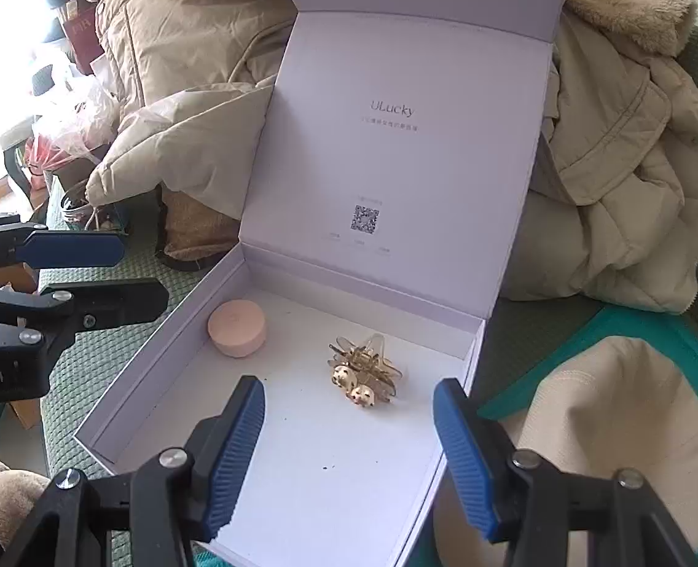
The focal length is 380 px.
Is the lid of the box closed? No, it is open.
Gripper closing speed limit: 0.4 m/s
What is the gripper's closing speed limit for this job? The gripper's closing speed limit is 0.4 m/s.
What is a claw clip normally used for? Holding hair in place
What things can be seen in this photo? An open lilac box holding a round pink object and a gold-toned hair clip, with beige clothing, a green textured cover, teal fabric and black-and-blue gripper fingers around it.
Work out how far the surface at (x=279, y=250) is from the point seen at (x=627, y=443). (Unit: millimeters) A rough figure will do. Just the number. 337
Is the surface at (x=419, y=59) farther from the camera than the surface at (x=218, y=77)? No.
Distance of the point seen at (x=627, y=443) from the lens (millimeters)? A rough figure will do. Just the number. 220
